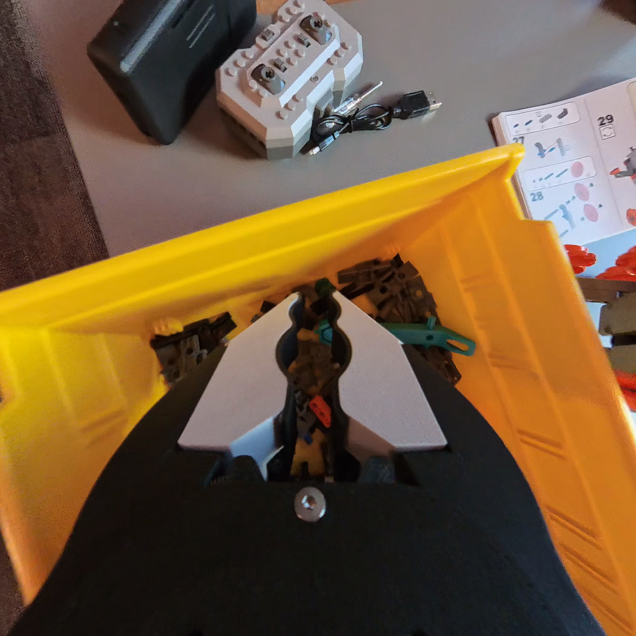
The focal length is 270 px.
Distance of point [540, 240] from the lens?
About 11.3 centimeters
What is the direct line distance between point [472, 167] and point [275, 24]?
About 17.0 centimeters
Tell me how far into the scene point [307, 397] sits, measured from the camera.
About 18.4 centimeters
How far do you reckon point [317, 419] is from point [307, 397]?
About 1.7 centimeters
